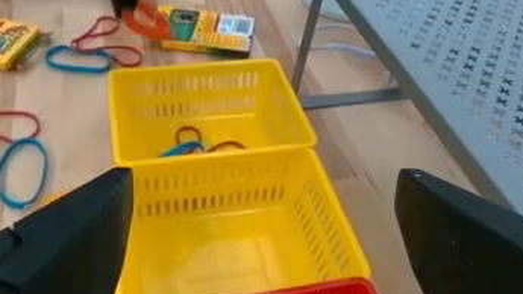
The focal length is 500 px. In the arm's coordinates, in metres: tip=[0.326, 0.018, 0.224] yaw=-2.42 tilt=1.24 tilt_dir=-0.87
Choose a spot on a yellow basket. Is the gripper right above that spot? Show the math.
Yellow basket: at (229, 99)
Spot straight below the gripper: below the image
Gap right in the image ≈ 0.011 m
Gap up in the image ≈ 0.287 m
Image right, in the arm's axes = (cos(yaw), sin(yaw)) = (cos(-2.42), sin(-2.42)) = (-0.751, -0.661)
Image up, in the arm's axes = (-sin(yaw), cos(yaw)) = (0.661, -0.751)
Move = gap right × image right + gap up × image up = 0.011 × (-0.751, -0.661) + 0.287 × (0.661, -0.751) = (0.181, -0.223) m
Target = tip + move = (0.326, 0.018) + (0.181, -0.223) = (0.507, -0.205) m
Distance to move = √(0.181² + (-0.223)²) = 0.287 m
Lined up (within 0.02 m)? 0.287 ≥ 0.02, so no
